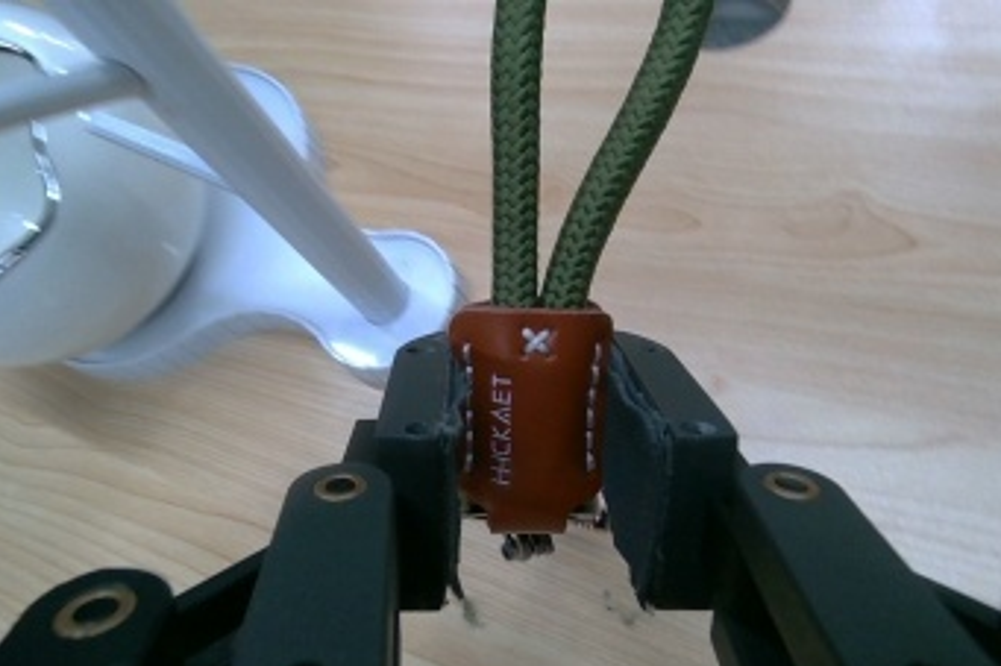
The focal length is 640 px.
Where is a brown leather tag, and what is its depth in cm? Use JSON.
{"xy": [532, 353], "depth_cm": 8.9}
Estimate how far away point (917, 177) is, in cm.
21.1
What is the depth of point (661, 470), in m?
0.075
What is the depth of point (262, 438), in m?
0.251
